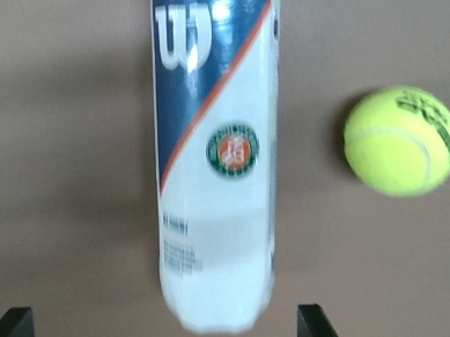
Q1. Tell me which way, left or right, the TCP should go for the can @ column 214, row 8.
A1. right

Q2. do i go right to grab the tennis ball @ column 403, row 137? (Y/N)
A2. Y

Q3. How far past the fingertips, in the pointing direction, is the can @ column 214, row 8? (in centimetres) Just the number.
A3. 7

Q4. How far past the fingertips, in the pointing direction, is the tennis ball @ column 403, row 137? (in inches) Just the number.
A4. 4

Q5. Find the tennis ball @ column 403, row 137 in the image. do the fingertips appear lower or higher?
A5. lower

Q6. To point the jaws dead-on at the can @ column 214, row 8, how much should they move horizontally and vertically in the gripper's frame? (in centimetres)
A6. 2 right, 12 up

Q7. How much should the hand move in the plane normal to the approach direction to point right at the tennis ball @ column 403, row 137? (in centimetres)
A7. 13 right, 6 up

